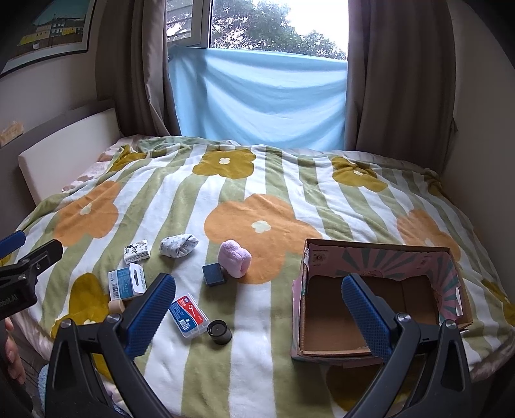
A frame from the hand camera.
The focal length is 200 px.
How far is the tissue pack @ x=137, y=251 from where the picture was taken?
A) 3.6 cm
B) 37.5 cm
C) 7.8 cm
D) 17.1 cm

B)

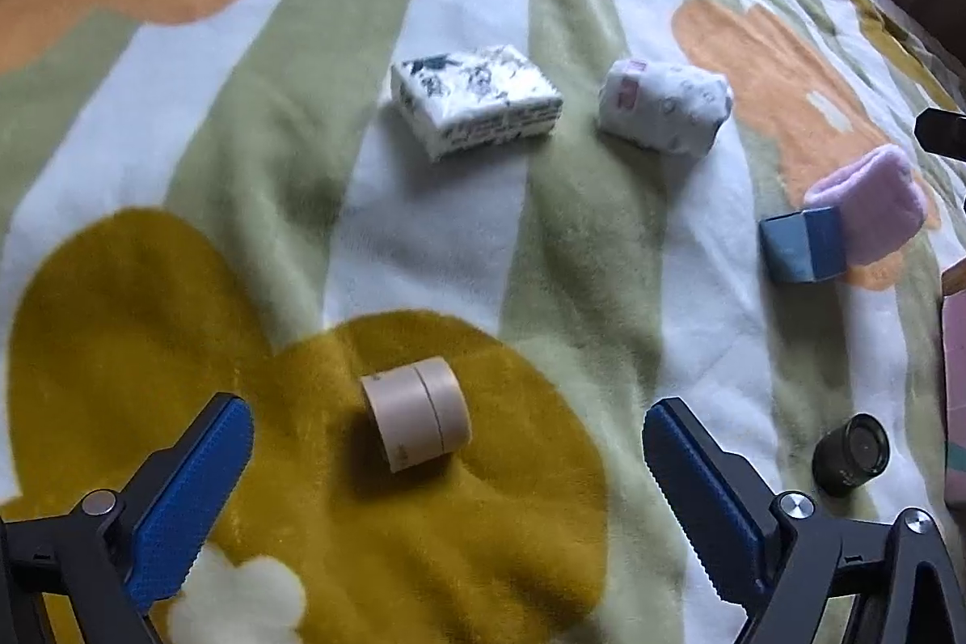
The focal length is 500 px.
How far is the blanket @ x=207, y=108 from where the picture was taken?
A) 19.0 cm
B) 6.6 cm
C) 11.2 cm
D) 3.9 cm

A)

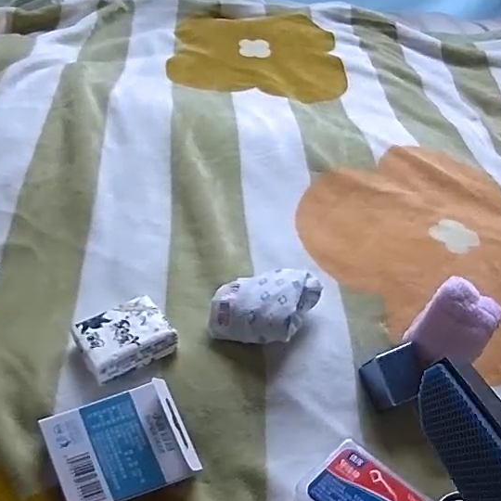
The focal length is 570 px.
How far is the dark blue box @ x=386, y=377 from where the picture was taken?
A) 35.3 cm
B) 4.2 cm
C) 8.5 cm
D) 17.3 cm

A)

